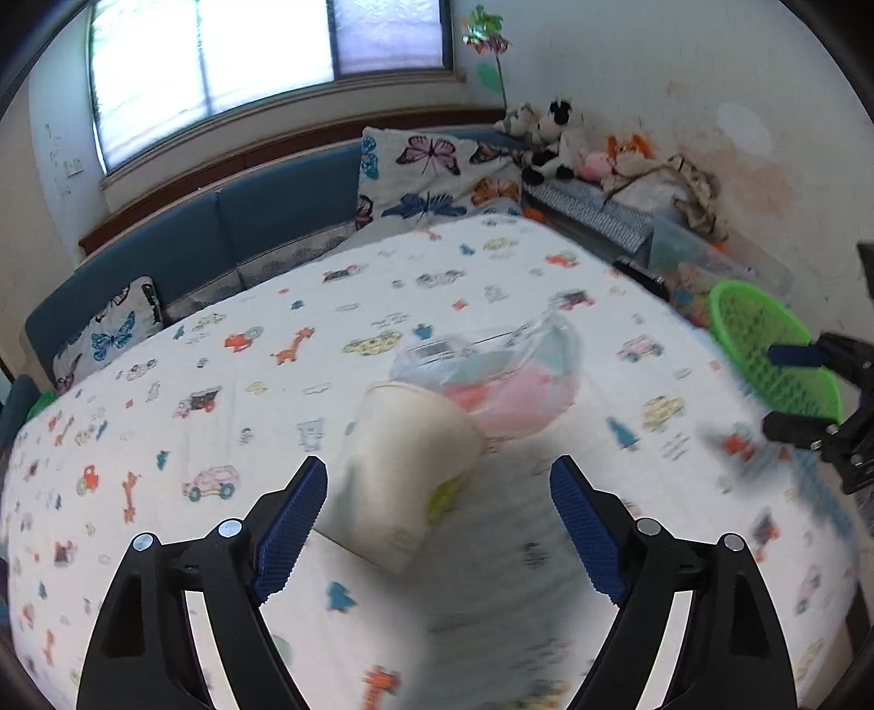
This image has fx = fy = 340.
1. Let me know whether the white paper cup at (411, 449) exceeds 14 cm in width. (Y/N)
N.
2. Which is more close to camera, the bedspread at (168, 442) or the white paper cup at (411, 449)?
The white paper cup is in front.
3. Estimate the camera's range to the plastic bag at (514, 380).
Looks like 20.6 cm.
